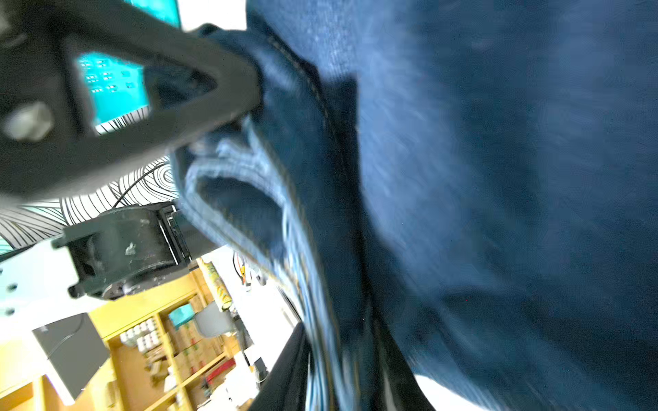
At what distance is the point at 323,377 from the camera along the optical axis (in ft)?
0.25

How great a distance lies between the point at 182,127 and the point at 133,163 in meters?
0.02

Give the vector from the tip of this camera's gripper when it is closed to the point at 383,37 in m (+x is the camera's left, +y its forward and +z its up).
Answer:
(-0.012, -0.041, 0.087)

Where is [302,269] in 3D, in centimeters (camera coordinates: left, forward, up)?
(0.9, 7.6, -2.0)

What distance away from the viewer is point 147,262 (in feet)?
0.83

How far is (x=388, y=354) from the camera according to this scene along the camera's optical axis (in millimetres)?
74

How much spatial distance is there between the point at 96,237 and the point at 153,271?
0.06 metres

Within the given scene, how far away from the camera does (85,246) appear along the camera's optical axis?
222 millimetres

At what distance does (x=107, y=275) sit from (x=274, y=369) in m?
0.25

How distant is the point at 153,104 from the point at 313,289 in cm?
7.2

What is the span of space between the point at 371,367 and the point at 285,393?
3.1 cm

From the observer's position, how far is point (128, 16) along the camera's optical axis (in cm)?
6.3

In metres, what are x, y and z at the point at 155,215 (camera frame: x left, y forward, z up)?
(0.212, 0.279, -0.012)

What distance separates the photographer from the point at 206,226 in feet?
0.30

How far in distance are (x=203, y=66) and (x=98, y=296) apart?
26.4cm

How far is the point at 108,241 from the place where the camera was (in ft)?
0.77

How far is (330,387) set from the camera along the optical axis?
0.244ft

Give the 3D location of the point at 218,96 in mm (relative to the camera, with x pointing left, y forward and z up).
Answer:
(36, 74, 32)

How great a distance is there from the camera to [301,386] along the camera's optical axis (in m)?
0.07
